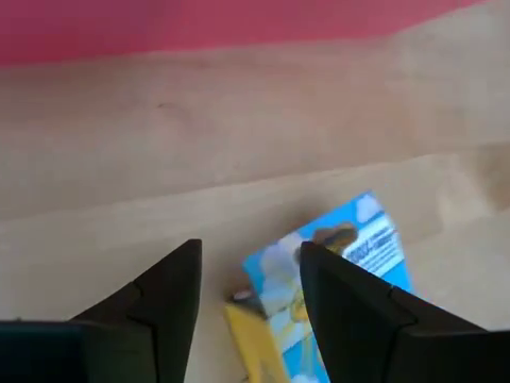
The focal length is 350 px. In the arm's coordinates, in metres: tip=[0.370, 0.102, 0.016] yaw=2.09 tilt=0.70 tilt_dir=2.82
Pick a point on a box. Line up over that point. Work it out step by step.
Box: at (355, 230)
Spot straight below the gripper: (212, 251)
Gap right in the image ≈ 0.033 m
Gap up in the image ≈ 0.007 m
Image right, in the arm's axes = (cos(yaw), sin(yaw)) = (cos(2.09), sin(2.09)) = (-0.496, 0.868)
Image up, in the arm's axes = (-sin(yaw), cos(yaw)) = (-0.868, -0.496)
Move = gap right · image right + gap up · image up = 0.033 · (-0.496, 0.868) + 0.007 · (-0.868, -0.496) = (-0.022, 0.025) m
New position = tip + move = (0.370, 0.102) + (-0.022, 0.025) = (0.348, 0.127) m
Distance to move = √((-0.022)² + 0.025²) = 0.033 m
Lined up to begin with (within 0.02 m)? 0.033 ≥ 0.02, so no
